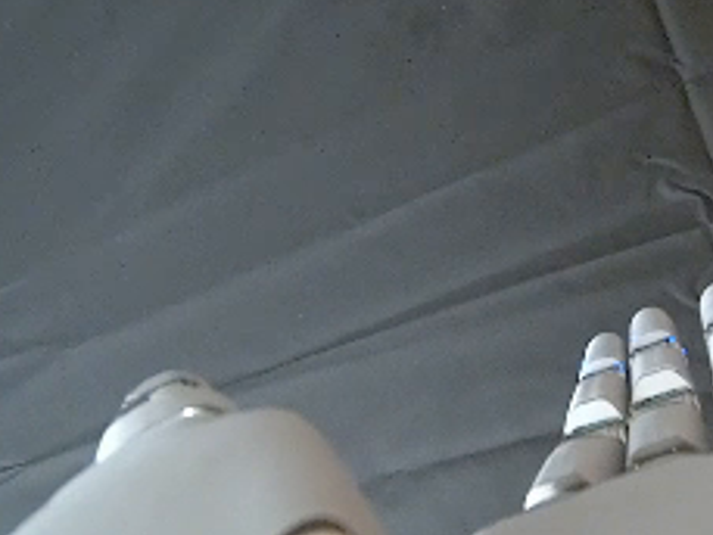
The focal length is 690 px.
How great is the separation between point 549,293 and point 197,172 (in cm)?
35.0

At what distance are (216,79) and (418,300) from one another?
0.970 feet

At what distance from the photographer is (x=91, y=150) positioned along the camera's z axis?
2.521ft

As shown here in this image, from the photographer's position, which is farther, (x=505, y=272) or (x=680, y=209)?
(x=505, y=272)

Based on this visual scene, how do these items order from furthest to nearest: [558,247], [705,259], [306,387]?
[306,387] → [558,247] → [705,259]

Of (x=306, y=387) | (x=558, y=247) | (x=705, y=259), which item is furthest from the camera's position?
(x=306, y=387)

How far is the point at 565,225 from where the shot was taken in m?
0.516

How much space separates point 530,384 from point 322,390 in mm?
172

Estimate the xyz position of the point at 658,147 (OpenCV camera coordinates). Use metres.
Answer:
(0.229, -0.086, 0.494)

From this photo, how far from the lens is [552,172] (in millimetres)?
531

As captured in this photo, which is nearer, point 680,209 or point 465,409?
point 680,209

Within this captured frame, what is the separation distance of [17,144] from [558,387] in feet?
1.963

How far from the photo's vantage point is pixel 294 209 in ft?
2.098

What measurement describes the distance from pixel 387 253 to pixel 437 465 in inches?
6.43

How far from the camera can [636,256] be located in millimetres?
484

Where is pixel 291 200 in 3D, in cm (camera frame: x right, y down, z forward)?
(-4.8, -5.2, 64.3)

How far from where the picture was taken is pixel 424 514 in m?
0.519

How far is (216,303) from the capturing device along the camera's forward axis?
2.144 ft

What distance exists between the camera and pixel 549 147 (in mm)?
538

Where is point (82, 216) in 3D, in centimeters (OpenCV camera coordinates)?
(-23.9, -4.3, 75.1)

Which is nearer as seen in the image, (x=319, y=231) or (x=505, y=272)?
(x=505, y=272)

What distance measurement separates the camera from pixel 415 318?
0.560 meters

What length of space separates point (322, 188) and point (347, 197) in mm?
26
